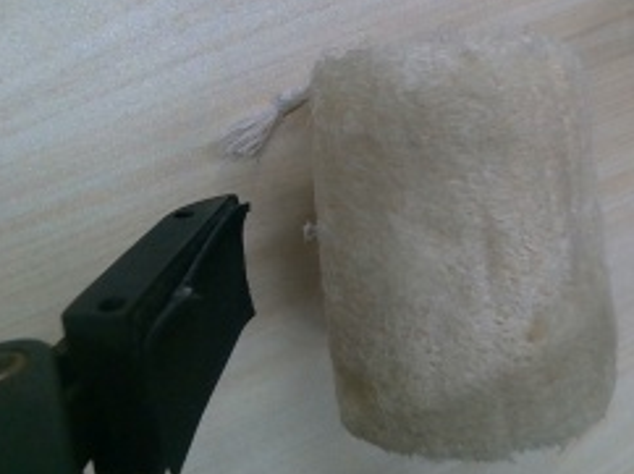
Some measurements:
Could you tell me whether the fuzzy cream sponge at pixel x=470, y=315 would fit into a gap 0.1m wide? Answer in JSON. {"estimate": true}
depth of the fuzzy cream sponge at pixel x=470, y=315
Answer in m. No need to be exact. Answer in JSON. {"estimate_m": 0.10}
